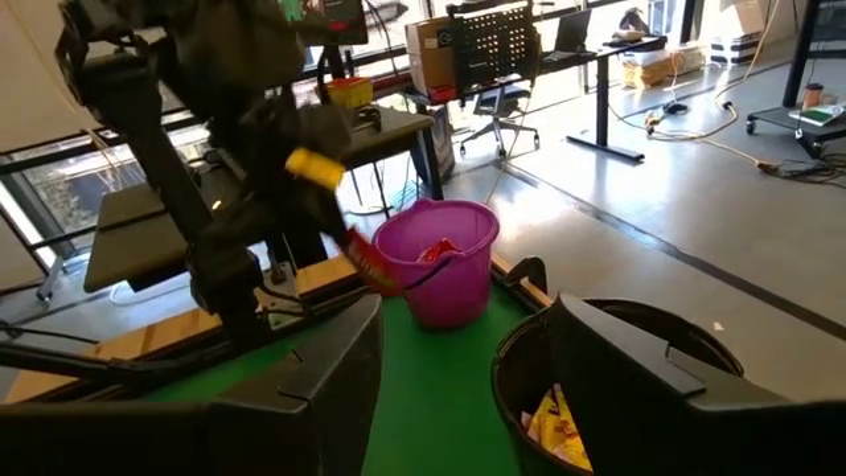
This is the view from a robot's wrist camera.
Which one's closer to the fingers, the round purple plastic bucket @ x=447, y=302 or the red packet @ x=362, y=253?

red packet

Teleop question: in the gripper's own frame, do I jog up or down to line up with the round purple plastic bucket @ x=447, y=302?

down

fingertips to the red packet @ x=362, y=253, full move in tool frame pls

left: 0.084 m / down: 0.119 m / forward: 0.324 m

